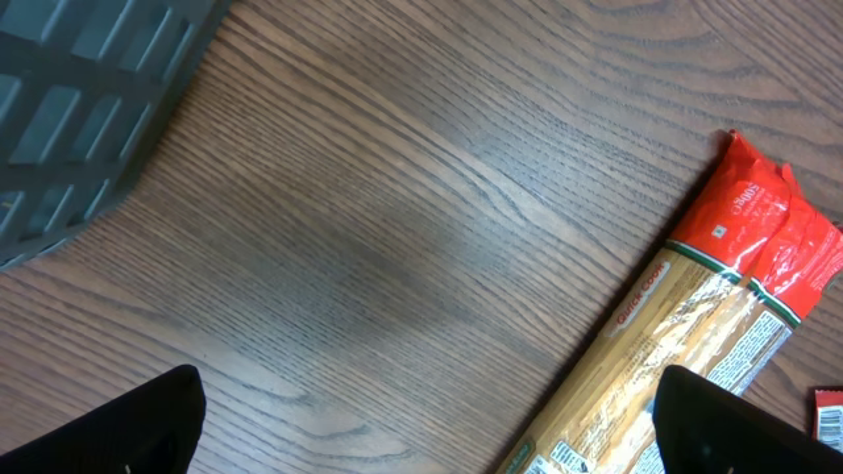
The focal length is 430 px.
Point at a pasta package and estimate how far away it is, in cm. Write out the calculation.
Pixel: (727, 290)
Edges: (621, 303), (744, 389)
Size in pixels = √((744 − 621)² + (389 − 303)²) = 150 px
True size ≈ 8.0 cm
Depth = focal length × true size ÷ size in pixels = 430 × 8.0 ÷ 150 = 22.9 cm
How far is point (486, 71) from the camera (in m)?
0.22
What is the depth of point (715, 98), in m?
0.23
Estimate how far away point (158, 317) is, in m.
0.23
